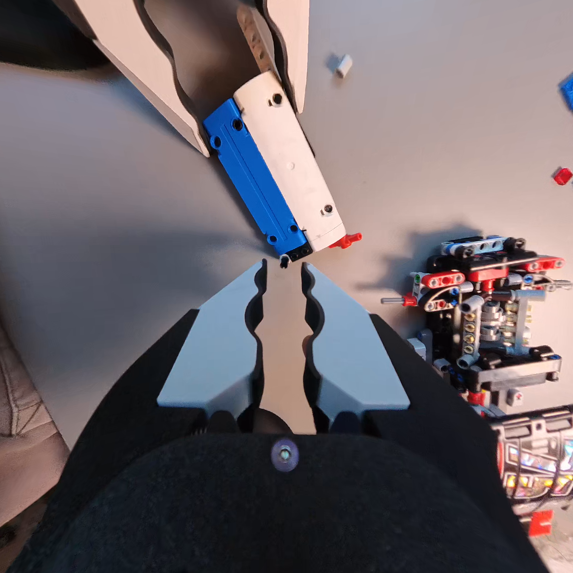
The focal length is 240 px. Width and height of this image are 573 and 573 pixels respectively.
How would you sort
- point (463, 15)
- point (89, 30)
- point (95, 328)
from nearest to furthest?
point (89, 30)
point (463, 15)
point (95, 328)

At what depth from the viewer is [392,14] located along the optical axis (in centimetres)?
13.7

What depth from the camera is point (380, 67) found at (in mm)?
144

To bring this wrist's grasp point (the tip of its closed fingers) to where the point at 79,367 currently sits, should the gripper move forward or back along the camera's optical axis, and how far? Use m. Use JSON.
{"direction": "forward", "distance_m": 0.037}

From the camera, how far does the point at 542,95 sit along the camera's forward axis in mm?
151

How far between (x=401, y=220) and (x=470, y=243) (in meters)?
0.045

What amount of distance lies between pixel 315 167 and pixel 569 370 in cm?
27.9

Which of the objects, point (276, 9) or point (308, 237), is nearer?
point (276, 9)

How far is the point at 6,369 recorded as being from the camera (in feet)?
0.577

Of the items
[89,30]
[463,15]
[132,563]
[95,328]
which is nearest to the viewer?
[132,563]

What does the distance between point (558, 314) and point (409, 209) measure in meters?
0.157

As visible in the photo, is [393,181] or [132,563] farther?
[393,181]

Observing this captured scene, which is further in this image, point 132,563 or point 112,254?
point 112,254

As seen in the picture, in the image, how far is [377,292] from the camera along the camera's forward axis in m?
0.184

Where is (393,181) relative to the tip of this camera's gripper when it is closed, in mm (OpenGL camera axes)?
(72, 56, -10)

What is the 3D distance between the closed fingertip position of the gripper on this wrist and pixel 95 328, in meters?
0.155

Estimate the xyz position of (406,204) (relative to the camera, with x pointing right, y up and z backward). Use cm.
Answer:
(8.3, 5.7, -16.7)

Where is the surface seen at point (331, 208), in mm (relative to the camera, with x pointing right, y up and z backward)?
(28, 50, -153)

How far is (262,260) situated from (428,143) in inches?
5.24

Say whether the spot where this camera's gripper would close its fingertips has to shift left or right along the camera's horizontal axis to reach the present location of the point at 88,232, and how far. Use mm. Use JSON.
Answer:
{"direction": "left", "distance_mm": 135}

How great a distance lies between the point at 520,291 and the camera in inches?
5.96

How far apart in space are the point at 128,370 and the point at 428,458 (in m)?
0.081

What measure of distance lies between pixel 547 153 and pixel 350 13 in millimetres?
155

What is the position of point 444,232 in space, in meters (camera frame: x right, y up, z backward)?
(0.114, 0.039, -0.173)

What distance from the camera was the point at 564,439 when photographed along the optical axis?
0.140 meters

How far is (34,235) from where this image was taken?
16.2cm

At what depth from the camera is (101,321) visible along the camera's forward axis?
0.181 m
